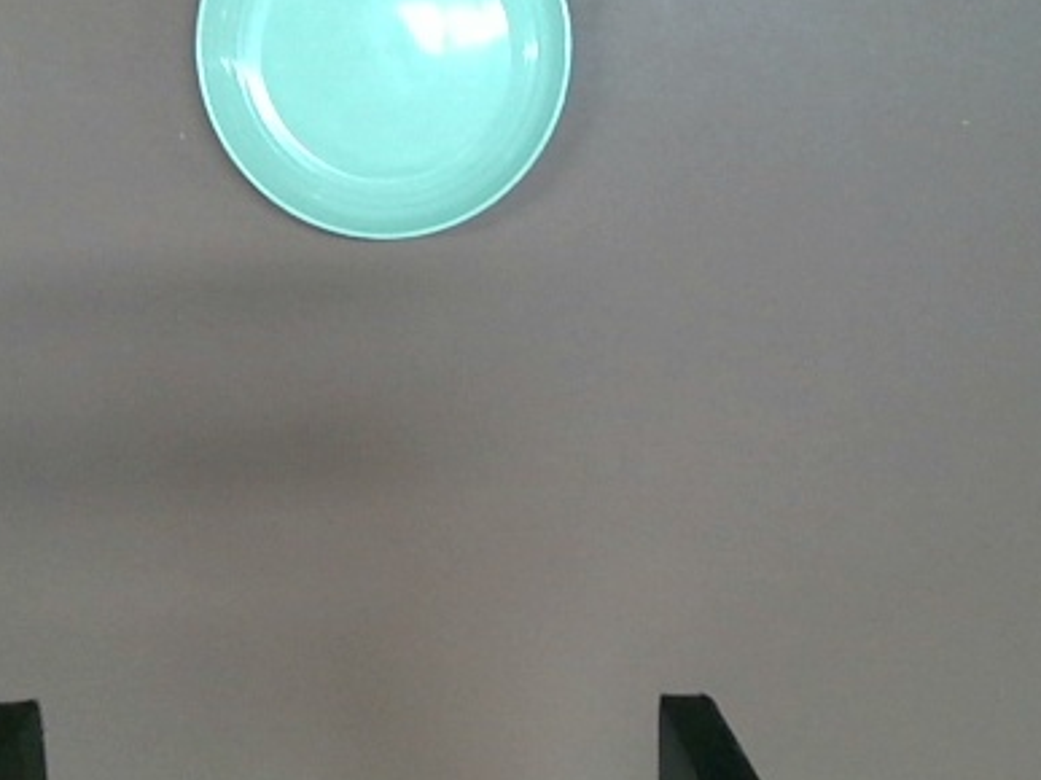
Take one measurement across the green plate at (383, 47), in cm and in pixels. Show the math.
True size ≈ 19.9 cm
Opposite edges: (197, 45), (571, 45)
Size in the image = 571 − 197 = 374 px
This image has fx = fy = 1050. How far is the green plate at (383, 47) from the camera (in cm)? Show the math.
Depth = focal length × true size / size in the image = 1050 × 19.9 / 374 = 55.9 cm
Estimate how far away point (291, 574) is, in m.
0.638
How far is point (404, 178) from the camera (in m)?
0.582
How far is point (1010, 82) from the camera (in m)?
0.560
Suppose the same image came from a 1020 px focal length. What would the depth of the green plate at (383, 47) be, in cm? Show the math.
Depth = focal length × true size / size in the image = 1020 × 19.9 / 374 = 54.3 cm
